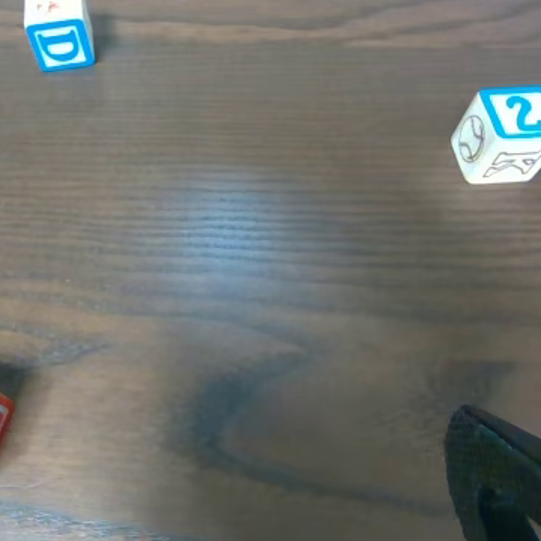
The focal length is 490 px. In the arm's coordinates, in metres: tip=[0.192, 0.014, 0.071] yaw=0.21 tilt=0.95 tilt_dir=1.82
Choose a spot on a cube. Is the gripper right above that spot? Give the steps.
Cube: at (510, 136)
Where the gripper would land: (213, 489)
Error right in the picture ~ 0.123 m
Error up in the picture ~ 0.130 m
Picture right, in the arm's axes = (cos(yaw), sin(yaw)) = (cos(0.21), sin(0.21)) = (0.978, 0.208)
Picture up, in the arm's axes = (-sin(yaw), cos(yaw)) = (-0.208, 0.978)
Move = error right * picture right + error up * picture up = 0.123 * (0.978, 0.208) + 0.130 * (-0.208, 0.978) = (0.093, 0.153) m
New position = tip + move = (0.192, 0.014) + (0.093, 0.153) = (0.285, 0.167) m
Distance to move = sqrt(0.093**2 + 0.153**2) = 0.179 m
Lined up (within 0.02 m)? 0.179 >= 0.02, so no
